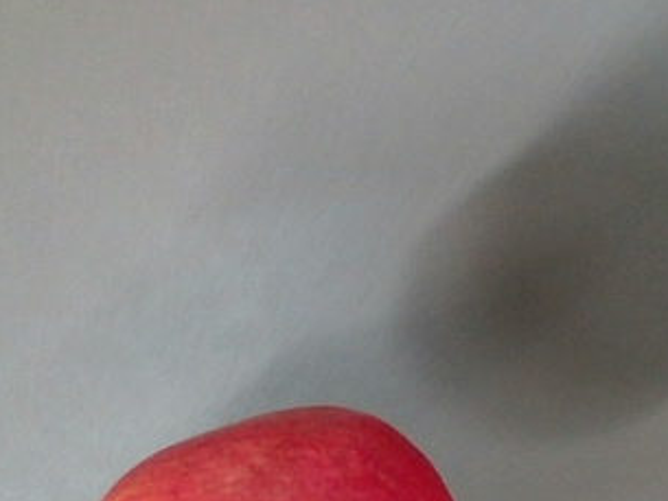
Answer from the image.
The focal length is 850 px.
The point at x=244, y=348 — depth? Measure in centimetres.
27.2 centimetres
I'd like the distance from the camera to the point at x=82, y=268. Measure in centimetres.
28.4 centimetres
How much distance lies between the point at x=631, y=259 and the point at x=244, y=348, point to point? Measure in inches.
4.8 inches
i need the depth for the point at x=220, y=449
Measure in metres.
0.154 metres
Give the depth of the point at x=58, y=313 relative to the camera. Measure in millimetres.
293 millimetres
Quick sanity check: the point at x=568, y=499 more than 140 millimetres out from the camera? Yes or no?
Yes
